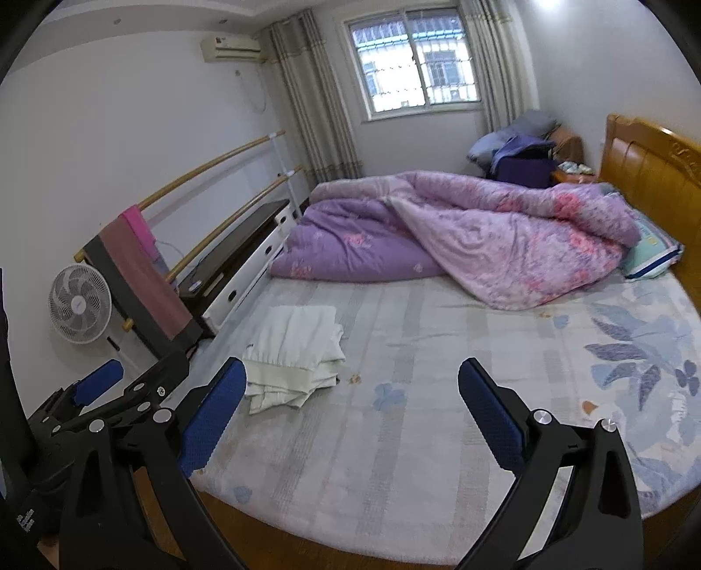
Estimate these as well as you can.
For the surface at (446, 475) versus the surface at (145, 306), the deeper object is the surface at (145, 306).
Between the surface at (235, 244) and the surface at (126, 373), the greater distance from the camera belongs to the surface at (235, 244).
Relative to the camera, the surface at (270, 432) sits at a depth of 64 cm.
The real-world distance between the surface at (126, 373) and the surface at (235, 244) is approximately 130 cm.
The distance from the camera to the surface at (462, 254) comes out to 89 cm.
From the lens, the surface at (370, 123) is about 283 cm away.
